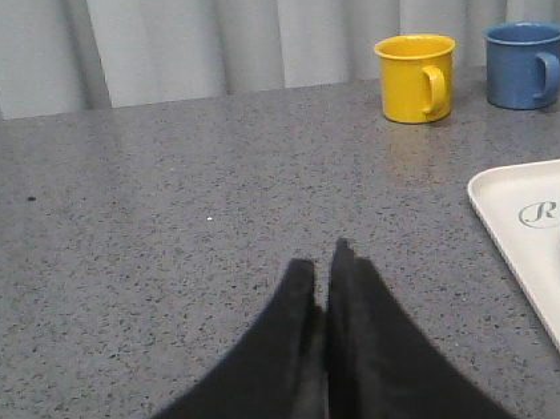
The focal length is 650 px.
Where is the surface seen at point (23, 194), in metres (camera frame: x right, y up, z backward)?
(-0.213, 0.013, -0.568)

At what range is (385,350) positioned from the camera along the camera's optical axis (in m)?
0.082

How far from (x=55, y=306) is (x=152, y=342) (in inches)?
3.19

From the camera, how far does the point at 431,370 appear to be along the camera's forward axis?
3.06 inches

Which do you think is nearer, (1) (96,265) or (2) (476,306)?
(2) (476,306)

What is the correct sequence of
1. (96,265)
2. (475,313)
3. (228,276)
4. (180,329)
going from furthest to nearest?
1. (96,265)
2. (228,276)
3. (180,329)
4. (475,313)

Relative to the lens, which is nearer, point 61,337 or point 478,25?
point 61,337

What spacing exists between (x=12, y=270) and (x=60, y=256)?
0.031 m

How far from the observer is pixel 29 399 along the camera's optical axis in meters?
0.352

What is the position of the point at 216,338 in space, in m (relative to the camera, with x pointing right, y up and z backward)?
(-0.035, -0.070, -0.371)

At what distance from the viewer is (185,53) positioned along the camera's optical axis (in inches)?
28.08

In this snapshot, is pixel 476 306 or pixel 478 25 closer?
pixel 476 306

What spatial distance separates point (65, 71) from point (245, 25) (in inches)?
7.87

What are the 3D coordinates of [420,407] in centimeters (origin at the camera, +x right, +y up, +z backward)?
(1.5, -2.1, -6.9)

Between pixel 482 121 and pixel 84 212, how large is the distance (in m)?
0.354

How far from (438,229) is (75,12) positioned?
0.479 metres

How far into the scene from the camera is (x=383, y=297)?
0.099 meters

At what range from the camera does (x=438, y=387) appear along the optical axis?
74 mm

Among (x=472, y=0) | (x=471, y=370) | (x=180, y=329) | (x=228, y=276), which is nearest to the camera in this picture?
(x=471, y=370)

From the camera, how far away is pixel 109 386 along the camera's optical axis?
351 millimetres

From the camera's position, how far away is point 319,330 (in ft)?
0.341

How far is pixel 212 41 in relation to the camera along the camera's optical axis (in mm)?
712

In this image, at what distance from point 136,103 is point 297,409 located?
2.296ft
